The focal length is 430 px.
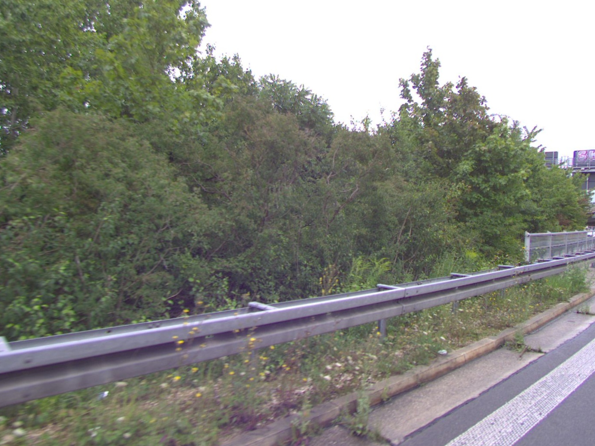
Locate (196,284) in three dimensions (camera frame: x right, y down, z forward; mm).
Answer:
(-1516, 893, 6365)

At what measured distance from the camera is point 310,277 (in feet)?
24.8

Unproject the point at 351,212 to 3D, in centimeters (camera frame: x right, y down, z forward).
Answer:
(118, -21, 936)

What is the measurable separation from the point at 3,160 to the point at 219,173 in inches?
154

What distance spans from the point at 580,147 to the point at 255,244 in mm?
53274

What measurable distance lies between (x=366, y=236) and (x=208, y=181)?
143 inches

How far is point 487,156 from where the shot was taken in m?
13.8

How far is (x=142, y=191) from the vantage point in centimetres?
533

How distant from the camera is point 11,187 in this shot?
4490 millimetres

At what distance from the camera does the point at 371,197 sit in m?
9.41

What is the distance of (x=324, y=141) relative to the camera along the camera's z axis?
7.20 metres

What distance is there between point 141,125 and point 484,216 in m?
10.7

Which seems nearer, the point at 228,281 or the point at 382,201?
the point at 228,281

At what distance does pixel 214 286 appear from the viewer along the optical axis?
6425mm

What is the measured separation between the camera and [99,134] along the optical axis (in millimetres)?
5940

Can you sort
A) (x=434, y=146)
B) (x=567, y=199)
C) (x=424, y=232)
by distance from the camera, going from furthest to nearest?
(x=567, y=199) → (x=434, y=146) → (x=424, y=232)

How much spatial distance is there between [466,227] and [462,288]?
8760 millimetres

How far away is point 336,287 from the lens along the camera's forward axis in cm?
768

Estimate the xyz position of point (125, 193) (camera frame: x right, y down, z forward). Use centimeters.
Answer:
(-227, -38, 555)

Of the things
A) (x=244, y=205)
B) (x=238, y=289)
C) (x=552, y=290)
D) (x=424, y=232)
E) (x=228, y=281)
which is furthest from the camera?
(x=424, y=232)

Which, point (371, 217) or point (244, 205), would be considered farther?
point (371, 217)

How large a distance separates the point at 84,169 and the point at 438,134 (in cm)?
1416

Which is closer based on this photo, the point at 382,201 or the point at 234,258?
the point at 234,258
